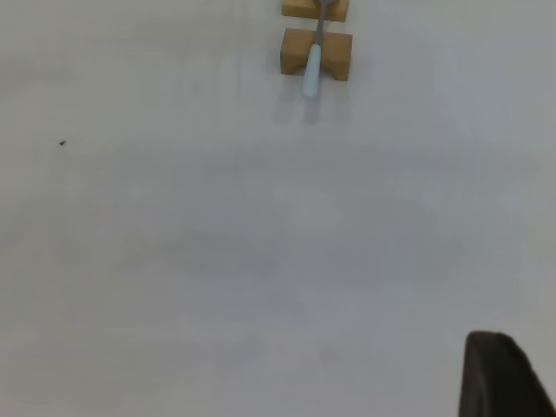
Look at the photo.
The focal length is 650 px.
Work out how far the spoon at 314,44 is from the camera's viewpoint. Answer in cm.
57.2 cm
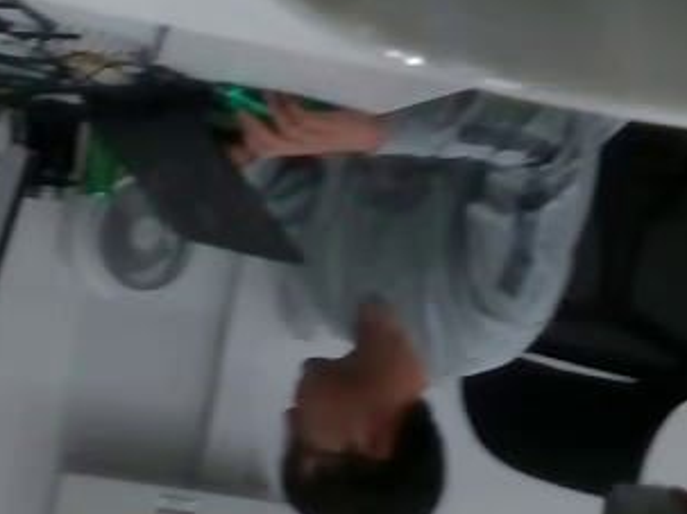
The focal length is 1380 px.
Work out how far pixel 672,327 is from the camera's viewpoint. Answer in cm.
219.5 cm
